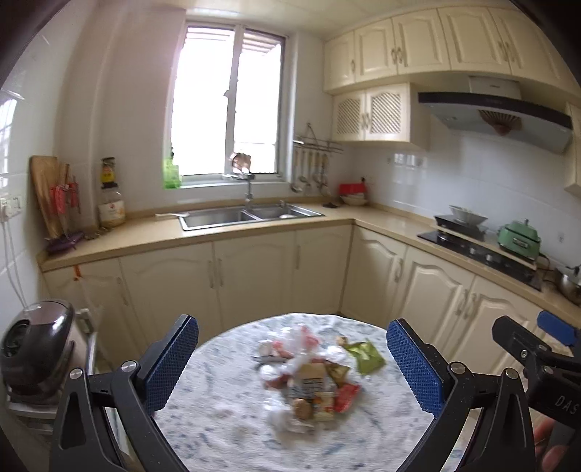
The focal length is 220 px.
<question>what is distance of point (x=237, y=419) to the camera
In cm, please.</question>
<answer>About 33.0 centimetres.</answer>
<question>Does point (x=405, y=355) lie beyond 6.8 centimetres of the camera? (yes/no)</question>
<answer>Yes.</answer>
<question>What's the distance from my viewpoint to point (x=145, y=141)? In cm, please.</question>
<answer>About 110.4 centimetres.</answer>
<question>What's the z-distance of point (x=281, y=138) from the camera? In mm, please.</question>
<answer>About 1739 millimetres.</answer>
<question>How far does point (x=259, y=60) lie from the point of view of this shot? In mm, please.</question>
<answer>About 1385 millimetres.</answer>
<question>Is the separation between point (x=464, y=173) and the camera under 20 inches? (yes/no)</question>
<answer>No.</answer>
